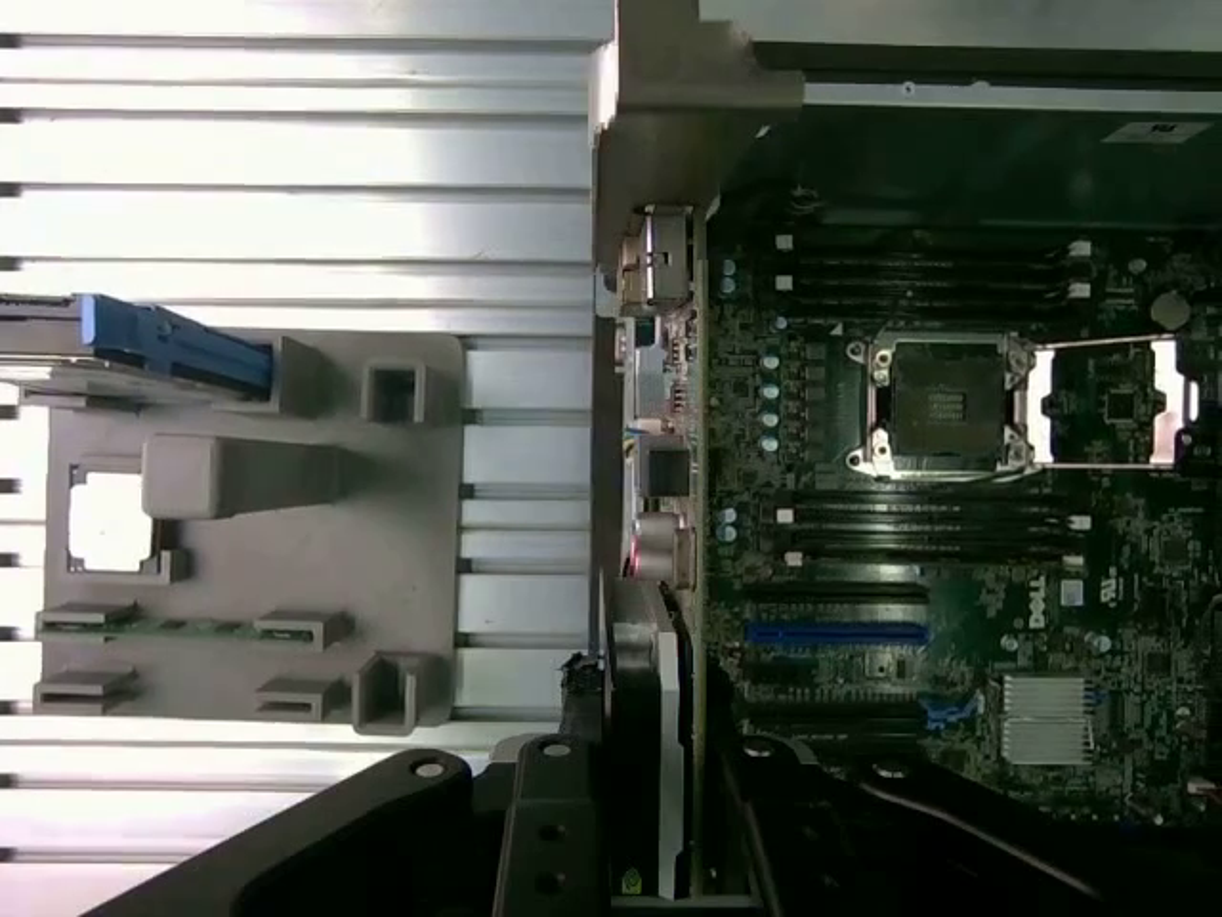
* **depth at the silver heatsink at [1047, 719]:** 15 inches
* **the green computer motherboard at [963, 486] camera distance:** 15 inches
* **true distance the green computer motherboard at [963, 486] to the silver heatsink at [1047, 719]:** 5 inches
